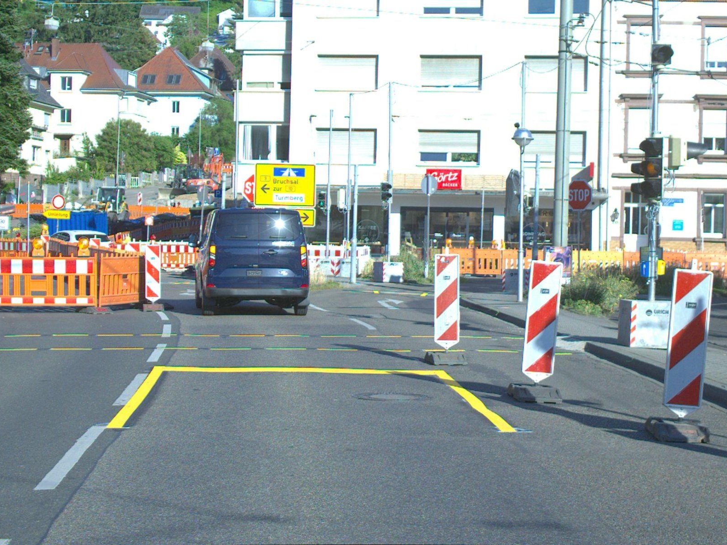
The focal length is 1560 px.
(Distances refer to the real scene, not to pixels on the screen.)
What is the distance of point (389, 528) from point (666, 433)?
429cm

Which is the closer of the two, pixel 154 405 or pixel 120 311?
pixel 154 405

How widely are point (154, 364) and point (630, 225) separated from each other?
4613cm

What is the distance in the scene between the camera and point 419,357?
1936 cm

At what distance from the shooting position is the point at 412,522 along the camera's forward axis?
8.32m

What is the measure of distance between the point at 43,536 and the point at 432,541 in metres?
1.97

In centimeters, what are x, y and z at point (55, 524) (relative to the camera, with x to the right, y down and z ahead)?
(-162, 132, 816)

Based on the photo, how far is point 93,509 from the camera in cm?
861

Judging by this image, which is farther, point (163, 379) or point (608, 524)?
point (163, 379)

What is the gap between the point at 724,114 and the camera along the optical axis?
203 ft

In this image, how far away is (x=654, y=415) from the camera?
44.5ft

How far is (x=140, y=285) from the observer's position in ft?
98.9

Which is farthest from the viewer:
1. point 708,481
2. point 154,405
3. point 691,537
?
point 154,405

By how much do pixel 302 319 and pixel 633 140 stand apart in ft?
122

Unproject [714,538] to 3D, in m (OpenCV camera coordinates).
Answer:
(1.80, 1.36, 8.03)

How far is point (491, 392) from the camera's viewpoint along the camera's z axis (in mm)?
15144

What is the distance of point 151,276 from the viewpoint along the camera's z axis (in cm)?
3076

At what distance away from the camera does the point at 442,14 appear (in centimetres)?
6309

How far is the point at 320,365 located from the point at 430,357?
2.06 meters

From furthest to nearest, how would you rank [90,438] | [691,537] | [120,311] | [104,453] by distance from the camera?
[120,311] → [90,438] → [104,453] → [691,537]

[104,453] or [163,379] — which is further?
[163,379]

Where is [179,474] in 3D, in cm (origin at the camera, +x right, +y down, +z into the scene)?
(-116, 127, 981)

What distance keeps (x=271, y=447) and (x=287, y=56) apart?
5468cm
